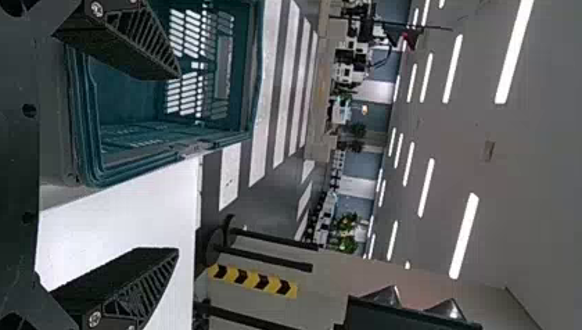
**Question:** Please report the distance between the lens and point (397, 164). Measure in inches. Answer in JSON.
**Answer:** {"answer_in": 403.2}

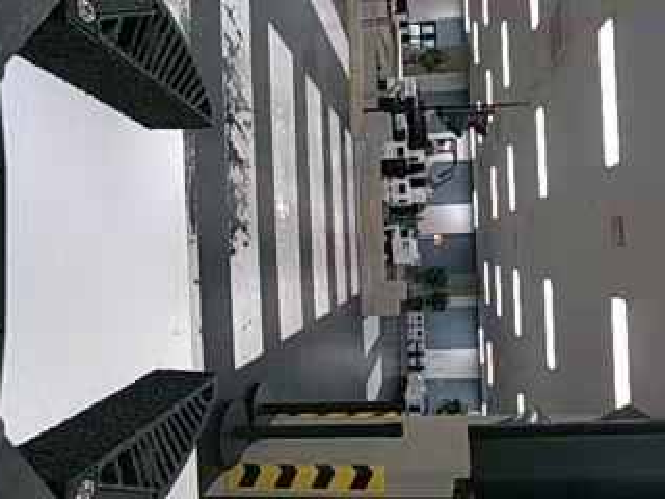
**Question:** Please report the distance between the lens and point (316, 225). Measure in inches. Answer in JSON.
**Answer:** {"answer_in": 168.8}

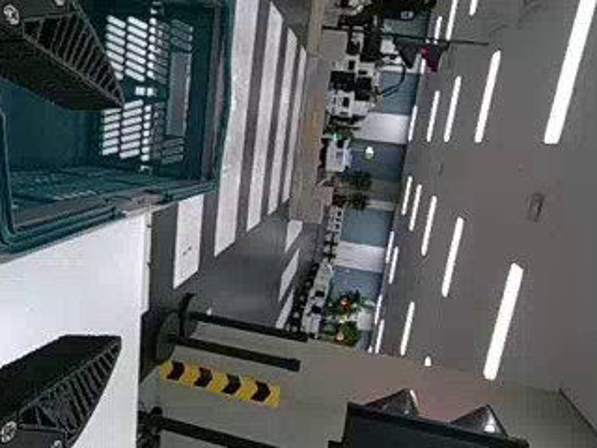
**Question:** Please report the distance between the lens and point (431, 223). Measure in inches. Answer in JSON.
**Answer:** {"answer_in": 330.1}

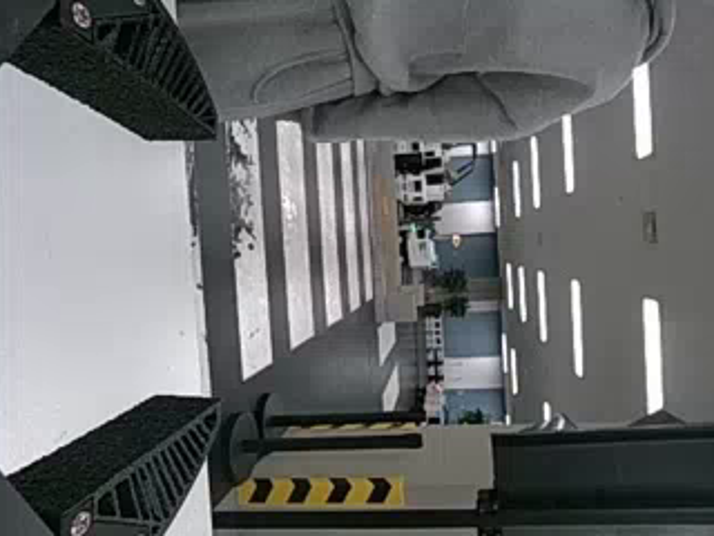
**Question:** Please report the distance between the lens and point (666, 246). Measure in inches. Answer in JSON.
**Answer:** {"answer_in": 135.3}

